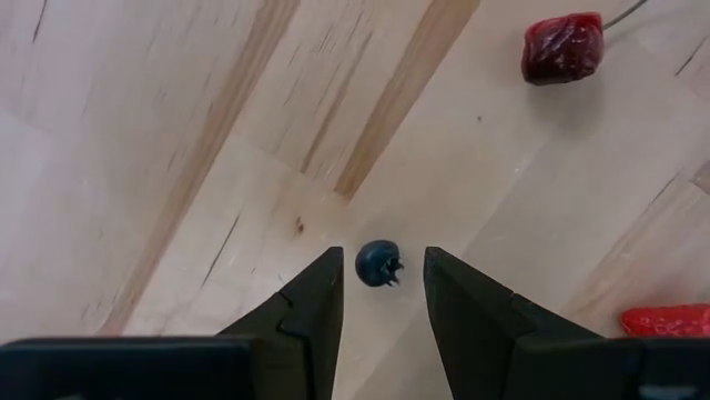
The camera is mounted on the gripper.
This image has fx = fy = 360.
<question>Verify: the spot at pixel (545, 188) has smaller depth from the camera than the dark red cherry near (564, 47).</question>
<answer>No</answer>
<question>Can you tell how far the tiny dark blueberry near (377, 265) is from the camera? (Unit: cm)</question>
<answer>About 11.5 cm</answer>
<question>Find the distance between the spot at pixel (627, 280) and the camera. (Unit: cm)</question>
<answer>About 13.2 cm</answer>
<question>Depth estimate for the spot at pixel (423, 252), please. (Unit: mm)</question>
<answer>About 125 mm</answer>
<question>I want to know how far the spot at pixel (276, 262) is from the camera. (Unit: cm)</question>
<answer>About 12.4 cm</answer>
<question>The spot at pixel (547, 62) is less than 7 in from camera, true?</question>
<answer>Yes</answer>
